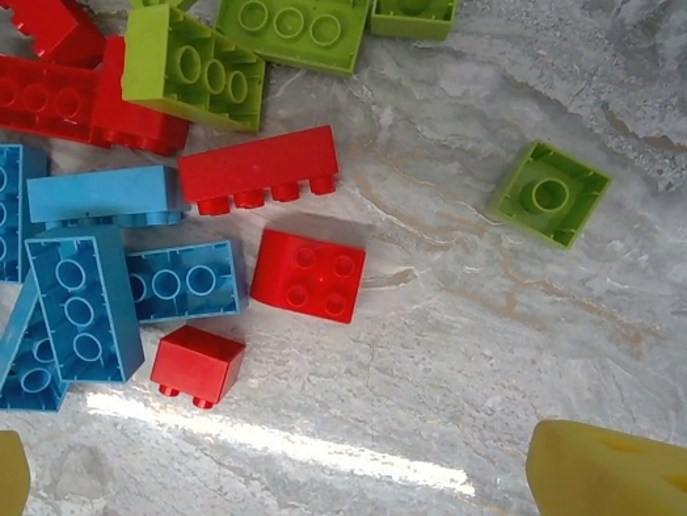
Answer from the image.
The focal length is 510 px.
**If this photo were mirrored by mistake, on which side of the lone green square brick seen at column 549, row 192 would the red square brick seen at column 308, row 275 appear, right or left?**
right

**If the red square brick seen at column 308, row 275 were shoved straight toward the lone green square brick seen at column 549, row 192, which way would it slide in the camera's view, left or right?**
right

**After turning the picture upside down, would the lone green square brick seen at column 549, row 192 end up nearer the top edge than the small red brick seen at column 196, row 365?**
no

